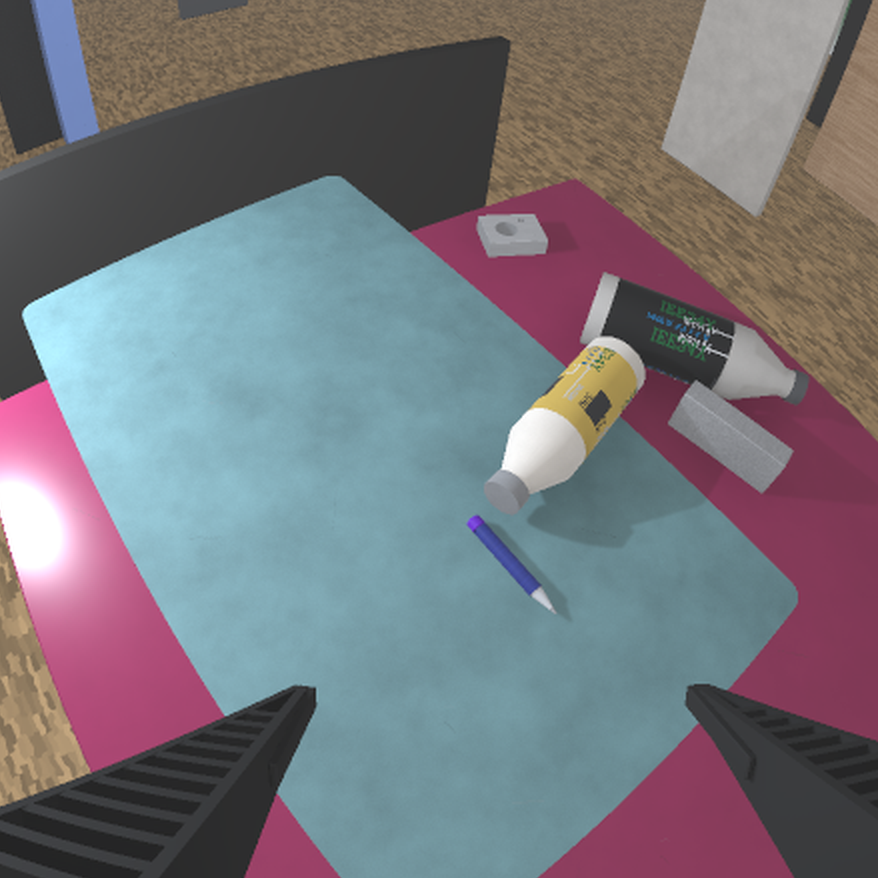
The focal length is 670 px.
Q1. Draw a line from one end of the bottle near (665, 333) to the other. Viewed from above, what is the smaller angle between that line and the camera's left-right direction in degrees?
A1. Approximately 22°.

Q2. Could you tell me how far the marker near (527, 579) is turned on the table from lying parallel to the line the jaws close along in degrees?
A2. Approximately 51°.

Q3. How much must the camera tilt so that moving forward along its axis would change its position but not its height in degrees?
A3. Approximately 55°.

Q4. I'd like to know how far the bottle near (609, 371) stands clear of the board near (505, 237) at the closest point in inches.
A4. Approximately 6.2 in.

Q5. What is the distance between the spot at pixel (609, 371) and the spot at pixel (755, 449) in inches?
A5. Approximately 5.4 in.

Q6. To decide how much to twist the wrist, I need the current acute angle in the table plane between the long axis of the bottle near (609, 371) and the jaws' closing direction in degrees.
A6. Approximately 53°.

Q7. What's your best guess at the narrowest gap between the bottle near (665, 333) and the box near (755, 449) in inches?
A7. Approximately 0.6 in.

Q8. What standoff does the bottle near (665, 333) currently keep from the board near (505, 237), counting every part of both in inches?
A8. Approximately 3.5 in.

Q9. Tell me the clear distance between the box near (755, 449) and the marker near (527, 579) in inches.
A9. Approximately 7.5 in.

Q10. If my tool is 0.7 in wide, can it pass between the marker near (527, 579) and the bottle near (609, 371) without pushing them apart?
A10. Nope.

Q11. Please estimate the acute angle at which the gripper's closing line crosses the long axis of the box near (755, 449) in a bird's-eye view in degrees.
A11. Approximately 41°.

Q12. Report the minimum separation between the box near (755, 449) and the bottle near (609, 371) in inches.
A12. Approximately 1.4 in.

